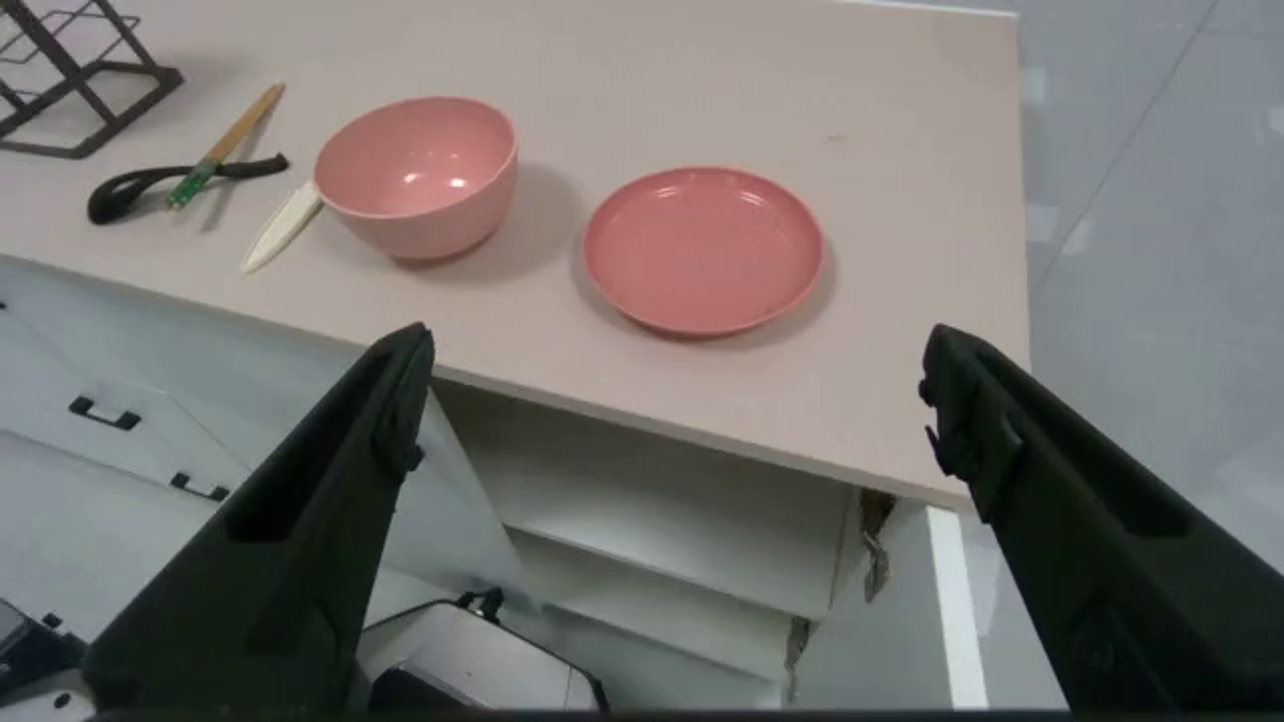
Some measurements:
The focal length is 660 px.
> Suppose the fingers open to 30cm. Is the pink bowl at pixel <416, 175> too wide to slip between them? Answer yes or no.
no
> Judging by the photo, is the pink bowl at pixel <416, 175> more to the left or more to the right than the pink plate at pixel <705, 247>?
left
